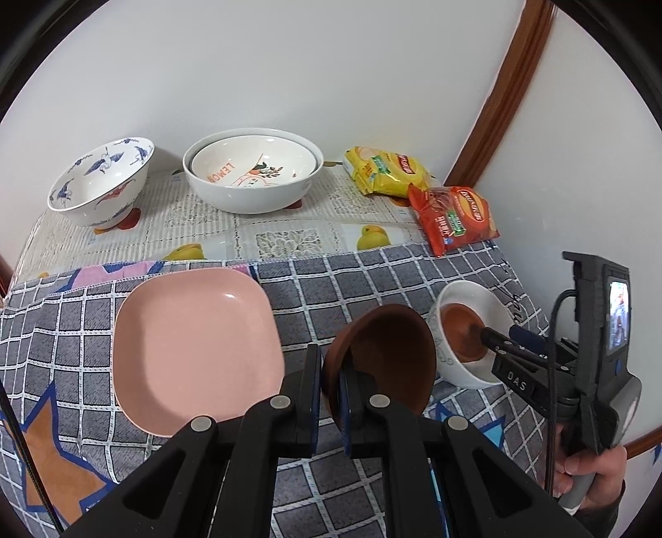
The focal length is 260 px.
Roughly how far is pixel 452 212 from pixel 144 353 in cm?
43.4

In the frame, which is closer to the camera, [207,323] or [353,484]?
[353,484]

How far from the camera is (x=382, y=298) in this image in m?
0.29

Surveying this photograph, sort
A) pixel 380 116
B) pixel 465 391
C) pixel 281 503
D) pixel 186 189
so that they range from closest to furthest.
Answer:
pixel 281 503
pixel 465 391
pixel 186 189
pixel 380 116

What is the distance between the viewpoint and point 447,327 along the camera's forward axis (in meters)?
0.25

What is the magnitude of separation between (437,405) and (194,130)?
516 millimetres

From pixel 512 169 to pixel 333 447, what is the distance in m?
0.66

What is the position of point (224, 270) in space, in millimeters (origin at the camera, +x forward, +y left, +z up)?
(216, 93, 16)

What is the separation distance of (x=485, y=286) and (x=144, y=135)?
0.61m

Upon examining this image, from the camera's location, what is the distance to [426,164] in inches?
21.45

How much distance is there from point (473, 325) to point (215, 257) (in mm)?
303

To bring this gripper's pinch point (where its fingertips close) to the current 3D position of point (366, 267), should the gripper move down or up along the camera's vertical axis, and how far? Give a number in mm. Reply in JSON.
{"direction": "up", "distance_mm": 59}

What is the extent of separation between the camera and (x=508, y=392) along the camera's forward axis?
0.24 metres

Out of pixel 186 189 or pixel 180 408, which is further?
pixel 186 189

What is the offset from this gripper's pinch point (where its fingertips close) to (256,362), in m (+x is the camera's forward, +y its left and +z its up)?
(0.071, 0.059, -0.028)

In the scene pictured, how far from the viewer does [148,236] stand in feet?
0.87

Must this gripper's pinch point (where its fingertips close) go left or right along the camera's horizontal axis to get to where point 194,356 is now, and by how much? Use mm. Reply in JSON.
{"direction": "left", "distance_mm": 113}

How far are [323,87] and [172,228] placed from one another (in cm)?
33.2

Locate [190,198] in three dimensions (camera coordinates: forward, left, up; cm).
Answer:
(32.1, 20.2, 13.3)

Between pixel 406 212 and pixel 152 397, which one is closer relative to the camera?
pixel 152 397

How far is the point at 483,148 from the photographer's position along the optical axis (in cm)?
48.4

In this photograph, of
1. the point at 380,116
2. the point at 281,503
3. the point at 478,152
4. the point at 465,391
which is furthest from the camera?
the point at 478,152

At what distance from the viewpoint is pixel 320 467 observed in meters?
0.17

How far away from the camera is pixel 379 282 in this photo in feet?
0.98

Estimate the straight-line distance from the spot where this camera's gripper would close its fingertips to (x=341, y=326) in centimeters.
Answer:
12.8

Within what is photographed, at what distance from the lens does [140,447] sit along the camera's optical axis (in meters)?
0.13

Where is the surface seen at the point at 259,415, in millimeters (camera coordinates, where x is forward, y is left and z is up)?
(67, 20, -38)
